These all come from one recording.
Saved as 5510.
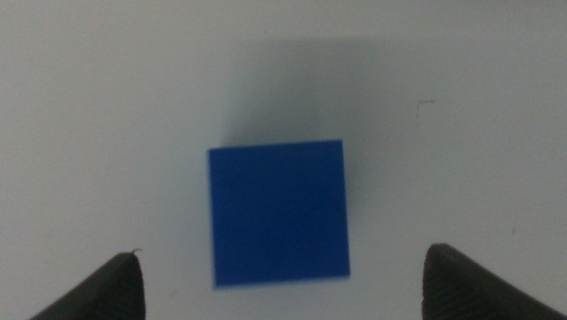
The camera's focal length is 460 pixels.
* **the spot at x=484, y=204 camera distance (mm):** 227
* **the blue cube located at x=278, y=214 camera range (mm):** 169
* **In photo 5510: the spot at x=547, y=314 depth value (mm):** 83
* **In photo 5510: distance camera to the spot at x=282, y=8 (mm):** 220
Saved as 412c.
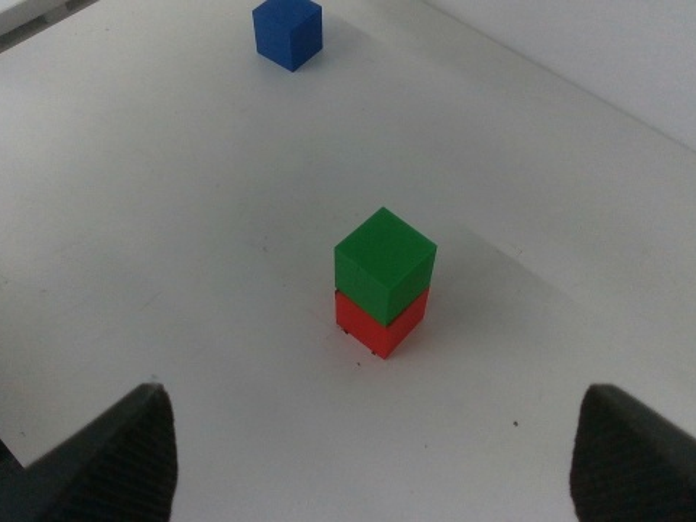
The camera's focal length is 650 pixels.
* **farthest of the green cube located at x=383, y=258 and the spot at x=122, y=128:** spot at x=122, y=128
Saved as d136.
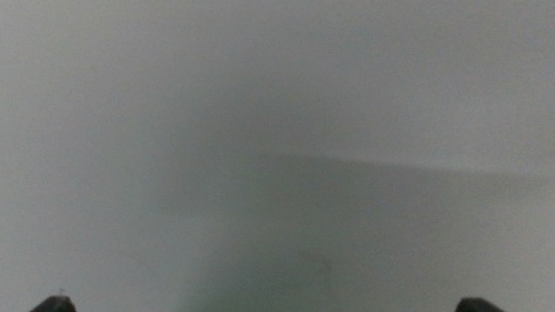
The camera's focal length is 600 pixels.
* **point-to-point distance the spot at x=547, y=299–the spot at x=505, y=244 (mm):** 18
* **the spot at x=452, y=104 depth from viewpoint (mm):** 151
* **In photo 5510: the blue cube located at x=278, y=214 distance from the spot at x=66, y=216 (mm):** 107
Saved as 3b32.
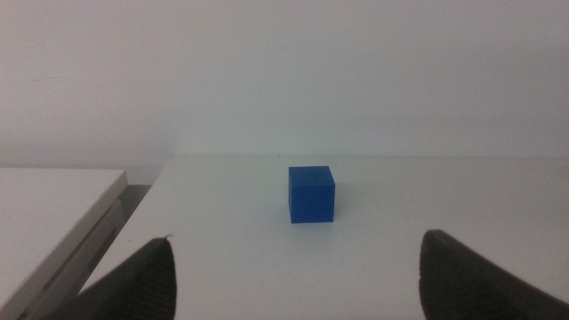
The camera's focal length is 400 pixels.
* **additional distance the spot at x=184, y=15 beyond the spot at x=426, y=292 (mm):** 436
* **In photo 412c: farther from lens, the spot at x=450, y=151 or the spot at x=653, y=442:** spot at x=450, y=151
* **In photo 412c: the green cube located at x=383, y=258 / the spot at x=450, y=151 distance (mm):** 231
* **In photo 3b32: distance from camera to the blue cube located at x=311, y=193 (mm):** 443
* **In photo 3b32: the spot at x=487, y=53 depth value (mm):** 564
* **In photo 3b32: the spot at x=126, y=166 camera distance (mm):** 654
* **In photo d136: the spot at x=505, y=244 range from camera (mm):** 153
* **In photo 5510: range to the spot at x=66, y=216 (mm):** 211
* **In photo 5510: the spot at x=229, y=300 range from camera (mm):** 216
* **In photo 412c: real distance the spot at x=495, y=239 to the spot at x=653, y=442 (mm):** 483
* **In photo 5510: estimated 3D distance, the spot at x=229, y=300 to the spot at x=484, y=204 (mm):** 131
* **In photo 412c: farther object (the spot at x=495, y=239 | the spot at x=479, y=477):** spot at x=495, y=239
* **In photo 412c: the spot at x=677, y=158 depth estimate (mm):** 617
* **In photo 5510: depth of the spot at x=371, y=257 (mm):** 222
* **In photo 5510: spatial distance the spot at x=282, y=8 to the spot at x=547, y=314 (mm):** 176
